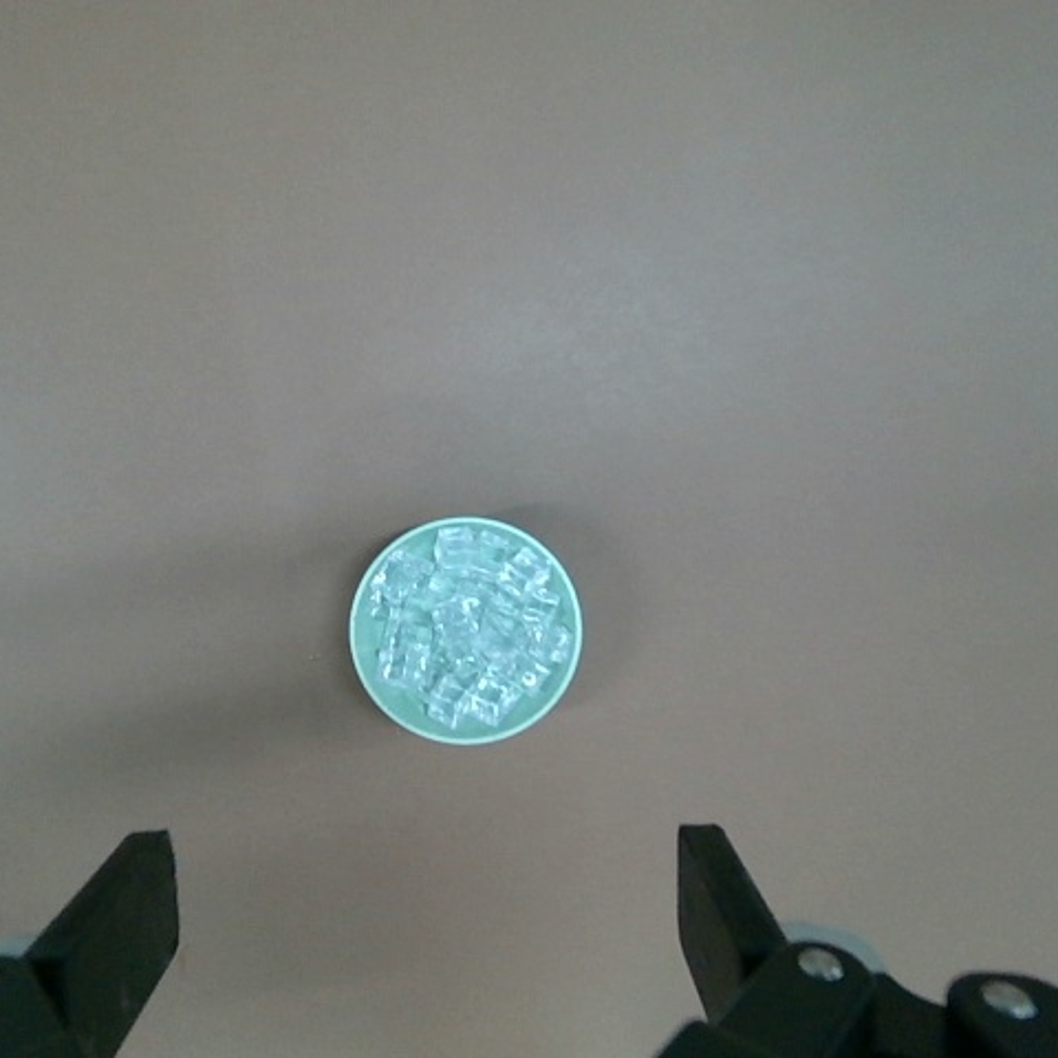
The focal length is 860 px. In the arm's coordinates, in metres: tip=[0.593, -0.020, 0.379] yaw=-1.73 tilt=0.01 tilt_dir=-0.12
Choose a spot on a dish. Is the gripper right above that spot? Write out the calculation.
Dish: at (373, 662)
Spot straight below the gripper: (459, 572)
Offset right in the picture: about -0.052 m
Offset up in the picture: about -0.052 m
Picture right, in the arm's axes = (cos(yaw), sin(yaw)) = (cos(-1.73), sin(-1.73)) = (-0.159, -0.987)
Picture up, in the arm's axes = (-sin(yaw), cos(yaw)) = (0.987, -0.159)
Move = offset right * picture right + offset up * picture up = -0.052 * (-0.159, -0.987) + (-0.052) * (0.987, -0.159) = (-0.043, 0.060) m
New position = tip + move = (0.593, -0.020) + (-0.043, 0.060) = (0.550, 0.040) m
Distance to move = sqrt((-0.043)^2 + 0.060^2) = 0.074 m
Lined up (within 0.02 m)? 0.074 >= 0.02, so no
